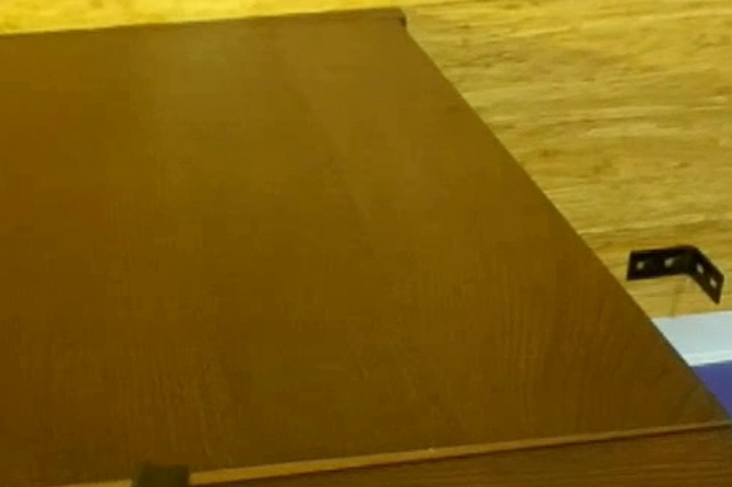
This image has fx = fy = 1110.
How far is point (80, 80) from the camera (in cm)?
95.7
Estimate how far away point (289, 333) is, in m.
0.572
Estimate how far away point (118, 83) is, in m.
0.946
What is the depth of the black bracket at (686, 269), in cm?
143.0
